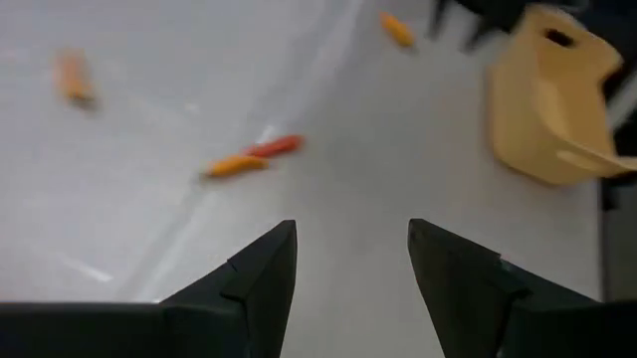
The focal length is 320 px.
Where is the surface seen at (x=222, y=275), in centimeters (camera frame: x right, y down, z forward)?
(-2.1, 2.0, 6.8)

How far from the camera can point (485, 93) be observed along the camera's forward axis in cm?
42.7

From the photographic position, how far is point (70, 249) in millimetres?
221

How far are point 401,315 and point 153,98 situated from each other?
0.940 feet

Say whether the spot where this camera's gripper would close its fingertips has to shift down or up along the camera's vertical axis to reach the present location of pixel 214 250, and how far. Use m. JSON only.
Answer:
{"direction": "down", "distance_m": 0.034}

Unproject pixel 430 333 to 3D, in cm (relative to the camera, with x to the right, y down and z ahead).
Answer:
(9.5, 13.1, 27.7)

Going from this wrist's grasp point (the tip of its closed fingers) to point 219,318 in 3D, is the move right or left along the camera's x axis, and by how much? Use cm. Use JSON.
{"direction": "left", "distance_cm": 2.6}

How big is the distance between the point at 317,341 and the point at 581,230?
349 mm

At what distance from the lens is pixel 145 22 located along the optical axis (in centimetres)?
30.9

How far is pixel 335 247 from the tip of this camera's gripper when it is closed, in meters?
0.17

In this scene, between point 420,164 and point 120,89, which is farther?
point 420,164

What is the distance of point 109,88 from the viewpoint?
0.897 ft

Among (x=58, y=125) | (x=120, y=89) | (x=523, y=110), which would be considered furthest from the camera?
(x=523, y=110)

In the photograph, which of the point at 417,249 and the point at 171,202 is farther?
the point at 171,202

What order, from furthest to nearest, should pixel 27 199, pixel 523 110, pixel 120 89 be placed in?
1. pixel 523 110
2. pixel 120 89
3. pixel 27 199

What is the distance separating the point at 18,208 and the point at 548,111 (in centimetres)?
58.7

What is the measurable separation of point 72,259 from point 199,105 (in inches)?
6.11

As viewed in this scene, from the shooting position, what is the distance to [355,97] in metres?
0.35

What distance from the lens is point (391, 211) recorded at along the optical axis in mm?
312

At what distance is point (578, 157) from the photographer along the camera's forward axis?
32.9cm

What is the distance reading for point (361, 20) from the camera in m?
0.41

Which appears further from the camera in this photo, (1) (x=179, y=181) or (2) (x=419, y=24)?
(2) (x=419, y=24)

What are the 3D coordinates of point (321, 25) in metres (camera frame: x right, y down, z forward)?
(0.001, -0.187, 0.383)

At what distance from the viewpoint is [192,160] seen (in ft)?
0.89

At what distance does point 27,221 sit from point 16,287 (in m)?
0.04

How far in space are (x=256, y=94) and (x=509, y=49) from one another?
12.85 inches

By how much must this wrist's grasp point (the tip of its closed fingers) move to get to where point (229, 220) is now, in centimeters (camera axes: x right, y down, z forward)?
(-8.5, 1.2, 15.2)
